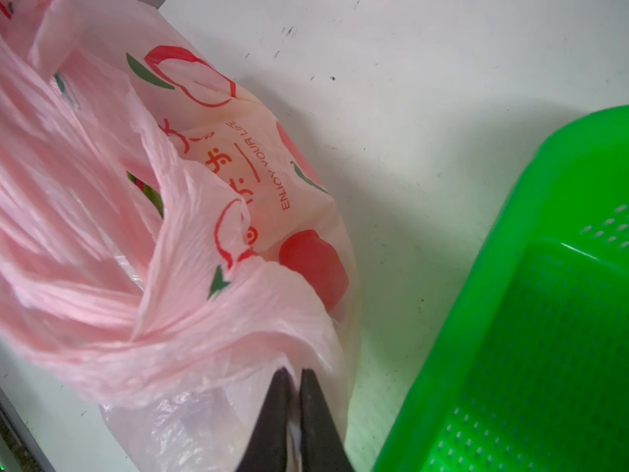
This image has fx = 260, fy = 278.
- what is distance of the green tray located at (592, 163) to the camera
Answer in centimetres. Answer in a sentence.
- Looking through the camera, the green tray located at (592, 163) is about 15.8 cm away.
- Camera-to-surface at (429, 193) range (centimetres)? Answer in a sentence.
- In camera coordinates, the surface at (429, 193) has a depth of 25.1 cm.
- What distance is the surface at (550, 338) from the camera at (centimetres)? Answer in a sentence.
- Seen from the camera, the surface at (550, 338) lies at a depth of 20.5 cm.
- How far does the surface at (355, 108) lie from the point of view of this shot (centimetres)? Answer in a sentence.
- Along the camera's viewing axis, the surface at (355, 108) is 28.9 cm out.
- Looking at this photo, is the surface at (54, 112) or the surface at (423, 300) farther from where the picture was taken? Answer in a sentence.
- Depth comparison of the surface at (54, 112) and the surface at (423, 300): the farther is the surface at (423, 300).
- camera to the surface at (591, 439) distance pls
Answer in centimetres. Answer in a sentence.
- By my estimate, the surface at (591, 439) is 18.6 cm from the camera.
- distance from the surface at (423, 300) to the green tray located at (592, 163) (centimetres)? Answer in a sentence.
- Taking depth into account, the surface at (423, 300) and the green tray located at (592, 163) are 12.6 cm apart.
- Say how far the surface at (54, 112) is from the surface at (591, 439). Answer in centimetres. Answer in a sentence.
- The vector from the surface at (54, 112) to the surface at (591, 439) has a length of 33.3 cm.
